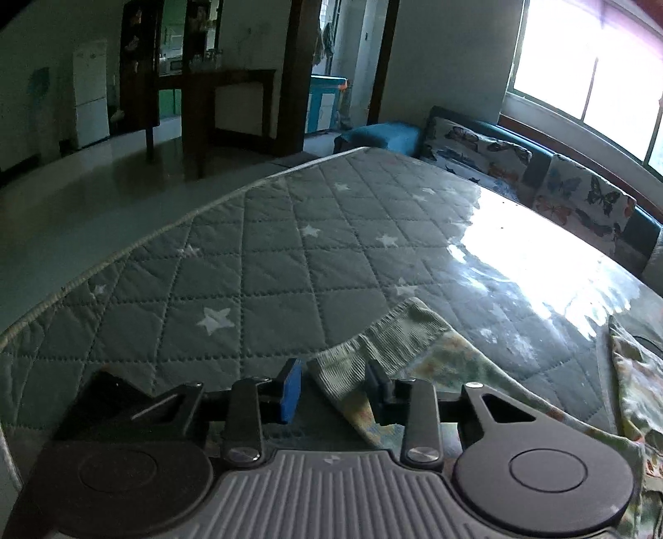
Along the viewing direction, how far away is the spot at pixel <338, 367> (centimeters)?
16.9 centimeters

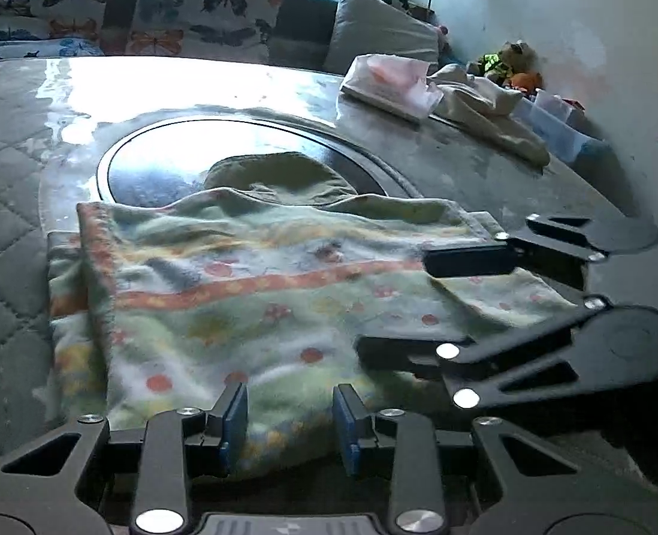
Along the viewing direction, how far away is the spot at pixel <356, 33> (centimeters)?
187.2 centimeters

